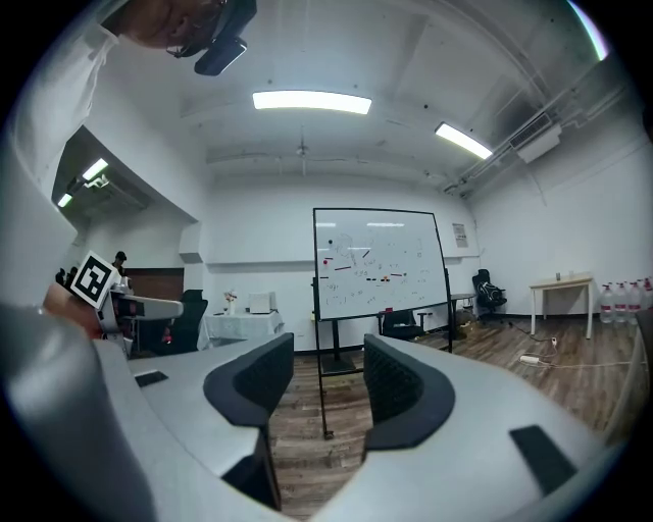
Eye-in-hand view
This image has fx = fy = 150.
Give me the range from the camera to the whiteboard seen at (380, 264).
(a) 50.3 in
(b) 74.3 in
(a) 50.3 in

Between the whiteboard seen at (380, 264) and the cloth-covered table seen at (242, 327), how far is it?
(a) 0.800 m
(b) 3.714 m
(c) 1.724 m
(c) 1.724 m

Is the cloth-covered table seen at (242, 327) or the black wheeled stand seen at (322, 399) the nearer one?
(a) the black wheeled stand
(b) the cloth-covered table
(a) the black wheeled stand

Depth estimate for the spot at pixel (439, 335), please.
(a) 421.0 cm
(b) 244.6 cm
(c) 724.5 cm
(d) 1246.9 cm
(b) 244.6 cm

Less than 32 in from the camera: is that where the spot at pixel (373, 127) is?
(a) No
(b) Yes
(a) No

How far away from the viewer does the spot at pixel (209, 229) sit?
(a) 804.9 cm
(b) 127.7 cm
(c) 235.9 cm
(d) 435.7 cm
(c) 235.9 cm

